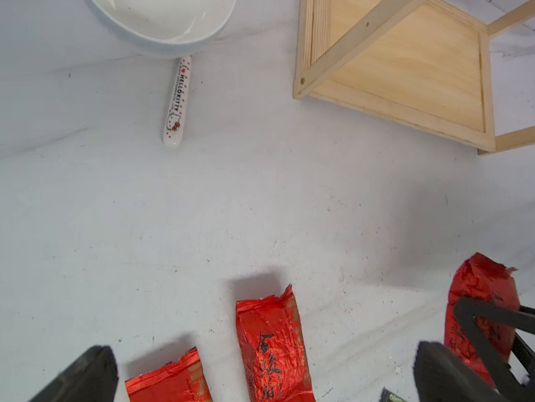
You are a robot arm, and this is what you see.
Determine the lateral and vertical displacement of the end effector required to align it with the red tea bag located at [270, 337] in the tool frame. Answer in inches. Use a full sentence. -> Move the gripper 0.5 inches to the right and 5.6 inches down.
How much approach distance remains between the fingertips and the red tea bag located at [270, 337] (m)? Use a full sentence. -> The approach depth from the fingertips to the red tea bag located at [270, 337] is about 0.116 metres.
